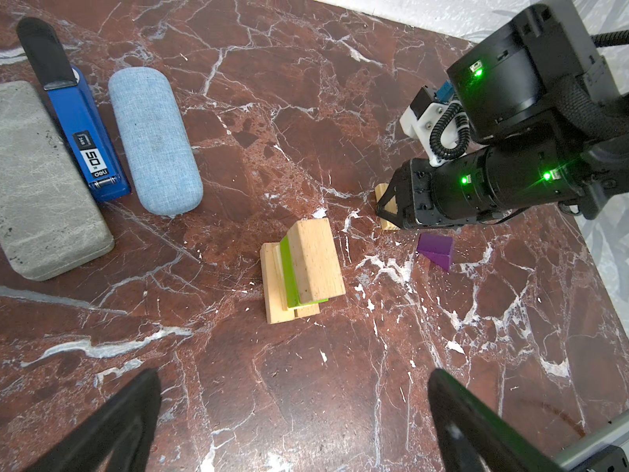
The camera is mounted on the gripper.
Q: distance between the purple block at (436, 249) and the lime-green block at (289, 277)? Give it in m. about 0.237 meters
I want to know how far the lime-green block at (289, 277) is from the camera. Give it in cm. about 23.8 centimeters
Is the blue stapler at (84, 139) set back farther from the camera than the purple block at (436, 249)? no
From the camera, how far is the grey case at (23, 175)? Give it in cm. about 20.3 centimeters
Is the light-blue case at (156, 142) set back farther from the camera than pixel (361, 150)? no
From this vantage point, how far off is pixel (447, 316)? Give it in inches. about 14.8 inches
